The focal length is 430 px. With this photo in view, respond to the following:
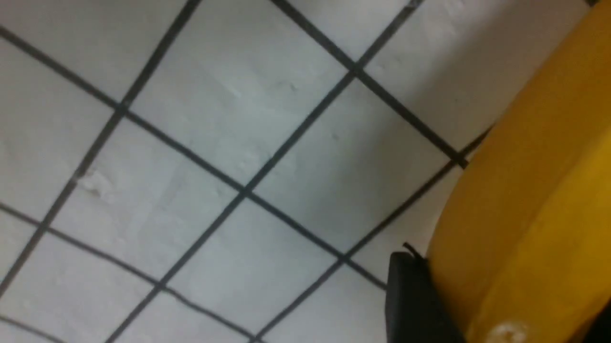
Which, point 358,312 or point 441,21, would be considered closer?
point 441,21

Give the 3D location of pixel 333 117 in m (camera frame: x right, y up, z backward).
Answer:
(0.007, 0.016, -0.118)

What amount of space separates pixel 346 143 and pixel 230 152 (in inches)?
1.31

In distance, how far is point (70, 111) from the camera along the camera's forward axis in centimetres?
11.7

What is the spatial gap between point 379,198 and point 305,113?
0.116 feet

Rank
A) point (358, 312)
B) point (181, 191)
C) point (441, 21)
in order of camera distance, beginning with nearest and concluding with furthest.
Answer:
point (441, 21) → point (181, 191) → point (358, 312)

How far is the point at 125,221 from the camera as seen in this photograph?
0.13 metres

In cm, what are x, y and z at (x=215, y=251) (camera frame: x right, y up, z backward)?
(-3.0, -2.4, -14.0)

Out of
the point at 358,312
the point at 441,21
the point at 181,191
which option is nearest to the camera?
the point at 441,21

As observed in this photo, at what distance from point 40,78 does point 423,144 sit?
104mm

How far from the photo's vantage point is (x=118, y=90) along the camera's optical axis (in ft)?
0.38

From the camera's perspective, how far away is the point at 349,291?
14.9 cm

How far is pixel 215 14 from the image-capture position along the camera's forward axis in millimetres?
105

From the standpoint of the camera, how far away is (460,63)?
0.366 ft

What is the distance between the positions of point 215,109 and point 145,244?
0.172 ft

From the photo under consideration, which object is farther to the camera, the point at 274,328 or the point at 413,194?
the point at 274,328

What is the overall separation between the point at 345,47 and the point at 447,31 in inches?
1.01

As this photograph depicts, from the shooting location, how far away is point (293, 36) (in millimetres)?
108

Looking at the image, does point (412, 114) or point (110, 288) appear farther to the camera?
point (110, 288)

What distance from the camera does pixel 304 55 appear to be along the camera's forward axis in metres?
0.11

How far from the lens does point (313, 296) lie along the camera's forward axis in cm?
15.0

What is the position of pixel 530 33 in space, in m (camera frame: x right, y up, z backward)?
(0.056, 0.036, -0.108)
